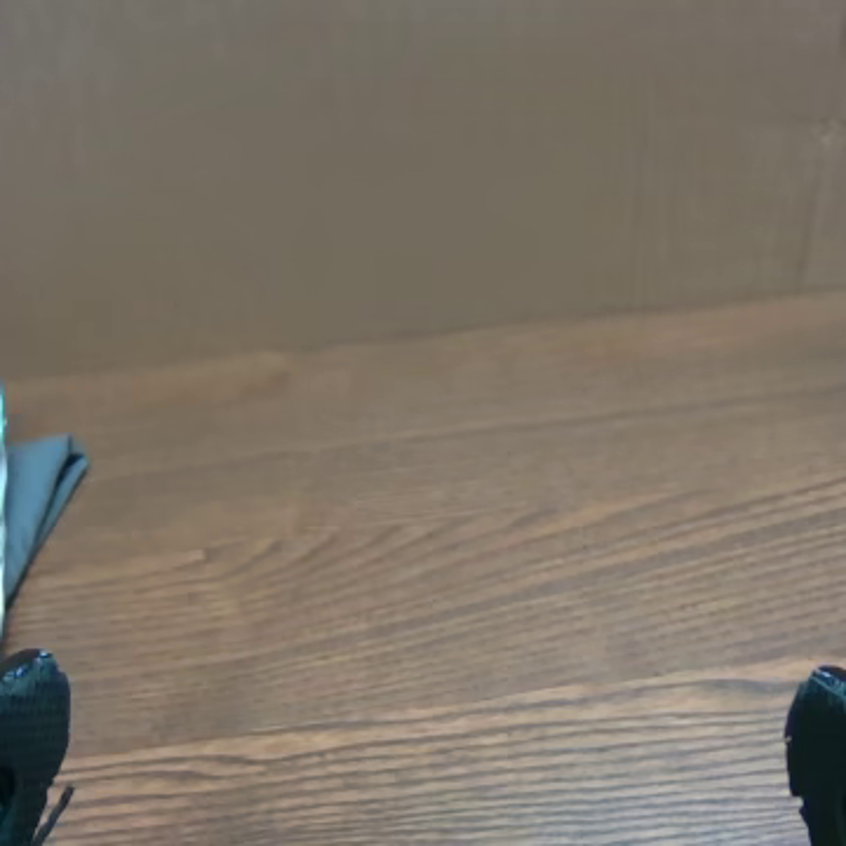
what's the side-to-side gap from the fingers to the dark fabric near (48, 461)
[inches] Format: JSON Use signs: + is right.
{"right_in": -8.8}

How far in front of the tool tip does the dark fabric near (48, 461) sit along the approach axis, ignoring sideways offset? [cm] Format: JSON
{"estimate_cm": 31.3}

